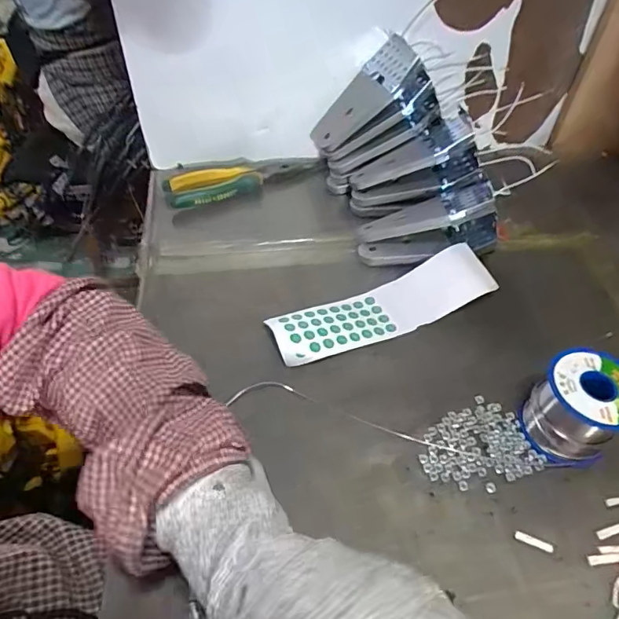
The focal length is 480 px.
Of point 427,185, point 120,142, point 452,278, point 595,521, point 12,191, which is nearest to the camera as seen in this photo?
point 595,521

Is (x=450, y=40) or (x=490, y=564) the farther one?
(x=450, y=40)

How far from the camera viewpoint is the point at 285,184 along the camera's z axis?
591 millimetres

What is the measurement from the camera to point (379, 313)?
0.455 meters

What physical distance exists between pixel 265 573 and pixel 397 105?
0.472 metres

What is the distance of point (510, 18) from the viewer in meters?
0.541

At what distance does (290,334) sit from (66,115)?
2.842 ft

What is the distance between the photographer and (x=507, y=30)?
54.8cm

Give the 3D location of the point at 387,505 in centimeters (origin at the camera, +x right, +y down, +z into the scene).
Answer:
(5.5, 13.9, 34.2)

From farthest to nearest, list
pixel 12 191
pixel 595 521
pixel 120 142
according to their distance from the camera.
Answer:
pixel 12 191
pixel 120 142
pixel 595 521

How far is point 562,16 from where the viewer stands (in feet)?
1.803

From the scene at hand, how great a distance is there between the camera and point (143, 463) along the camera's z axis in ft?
0.802

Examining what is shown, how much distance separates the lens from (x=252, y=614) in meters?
0.199

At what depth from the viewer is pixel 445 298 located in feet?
1.493

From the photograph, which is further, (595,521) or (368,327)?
(368,327)

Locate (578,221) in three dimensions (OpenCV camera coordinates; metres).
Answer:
(0.325, -0.107, 0.582)

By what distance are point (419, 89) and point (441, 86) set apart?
0.083 meters

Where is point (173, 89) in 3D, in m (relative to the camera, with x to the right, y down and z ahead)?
(-0.160, -0.260, 0.568)

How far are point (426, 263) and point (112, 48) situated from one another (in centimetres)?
78.3

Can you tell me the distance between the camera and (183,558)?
236 mm

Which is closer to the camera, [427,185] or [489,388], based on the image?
[489,388]

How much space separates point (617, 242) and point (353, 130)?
0.337 meters

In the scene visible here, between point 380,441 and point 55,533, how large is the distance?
337mm
